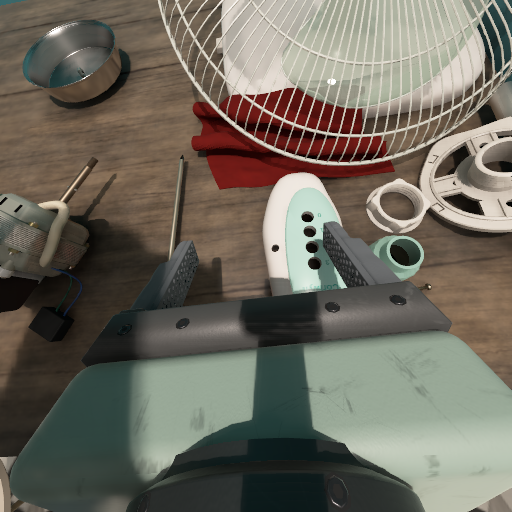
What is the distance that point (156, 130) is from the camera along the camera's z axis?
322mm

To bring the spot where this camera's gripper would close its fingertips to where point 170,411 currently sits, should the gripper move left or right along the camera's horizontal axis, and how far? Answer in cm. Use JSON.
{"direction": "left", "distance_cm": 2.2}

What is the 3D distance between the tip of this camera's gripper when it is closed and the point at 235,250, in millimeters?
96

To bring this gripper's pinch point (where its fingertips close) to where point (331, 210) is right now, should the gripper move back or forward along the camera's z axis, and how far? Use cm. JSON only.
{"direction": "forward", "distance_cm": 6.1}

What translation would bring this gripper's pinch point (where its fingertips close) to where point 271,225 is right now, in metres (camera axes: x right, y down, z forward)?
(0.015, -0.023, 0.067)

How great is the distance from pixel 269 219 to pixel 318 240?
0.190ft

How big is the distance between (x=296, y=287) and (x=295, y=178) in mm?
127

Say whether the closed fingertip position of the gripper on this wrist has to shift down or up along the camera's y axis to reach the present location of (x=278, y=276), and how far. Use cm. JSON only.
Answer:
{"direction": "down", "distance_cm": 3.1}

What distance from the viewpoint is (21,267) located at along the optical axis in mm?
210

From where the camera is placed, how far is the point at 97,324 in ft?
0.806

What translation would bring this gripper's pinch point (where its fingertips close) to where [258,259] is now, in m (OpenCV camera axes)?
(0.001, 0.014, 0.086)

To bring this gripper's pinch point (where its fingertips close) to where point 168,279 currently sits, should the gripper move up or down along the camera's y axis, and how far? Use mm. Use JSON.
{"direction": "down", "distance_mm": 23}

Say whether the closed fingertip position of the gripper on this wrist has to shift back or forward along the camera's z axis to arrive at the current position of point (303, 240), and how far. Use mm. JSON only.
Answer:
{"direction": "forward", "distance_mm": 50}

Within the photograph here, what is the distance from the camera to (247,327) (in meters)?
0.067

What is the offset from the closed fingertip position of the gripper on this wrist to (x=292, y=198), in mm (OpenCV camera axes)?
(38, -52, 68)

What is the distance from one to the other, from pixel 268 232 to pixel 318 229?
5.2 cm

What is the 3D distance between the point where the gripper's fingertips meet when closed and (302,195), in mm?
99

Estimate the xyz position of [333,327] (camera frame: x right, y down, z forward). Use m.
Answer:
(0.023, 0.021, 0.063)

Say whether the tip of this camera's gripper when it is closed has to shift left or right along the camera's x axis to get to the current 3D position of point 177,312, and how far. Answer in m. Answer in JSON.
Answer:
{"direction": "left", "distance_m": 0.030}

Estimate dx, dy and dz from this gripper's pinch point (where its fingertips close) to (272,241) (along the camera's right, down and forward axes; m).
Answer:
(0.016, -0.005, 0.062)
